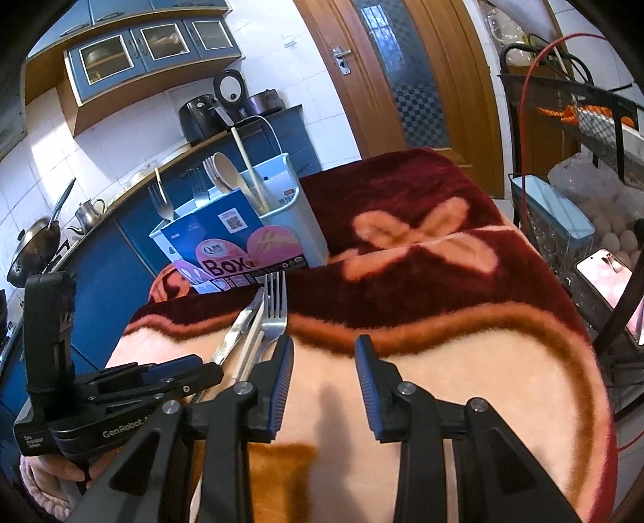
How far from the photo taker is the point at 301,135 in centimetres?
133.7

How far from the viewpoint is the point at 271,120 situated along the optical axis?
1101 millimetres

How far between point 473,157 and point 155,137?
70.73 inches

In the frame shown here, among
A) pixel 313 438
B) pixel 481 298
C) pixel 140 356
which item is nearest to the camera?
pixel 313 438

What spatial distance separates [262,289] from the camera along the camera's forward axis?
24.3cm

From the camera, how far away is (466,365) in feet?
0.404

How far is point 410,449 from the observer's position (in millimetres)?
52

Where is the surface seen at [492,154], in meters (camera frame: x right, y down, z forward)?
(0.942, -0.693, 1.001)

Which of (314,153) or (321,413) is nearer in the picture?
(321,413)

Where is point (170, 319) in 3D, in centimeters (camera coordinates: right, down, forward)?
(-20.6, 5.5, 28.6)

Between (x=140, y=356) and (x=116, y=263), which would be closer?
(x=140, y=356)

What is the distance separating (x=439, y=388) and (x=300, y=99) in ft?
5.345

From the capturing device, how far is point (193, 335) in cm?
24.0

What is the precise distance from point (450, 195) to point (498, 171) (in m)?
1.270

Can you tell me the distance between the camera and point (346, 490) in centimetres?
9.4

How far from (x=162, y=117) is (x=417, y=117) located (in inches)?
57.28

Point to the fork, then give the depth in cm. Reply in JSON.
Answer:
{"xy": [273, 309], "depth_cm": 21.5}

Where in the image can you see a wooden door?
[403,73]

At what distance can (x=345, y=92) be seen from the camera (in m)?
1.090
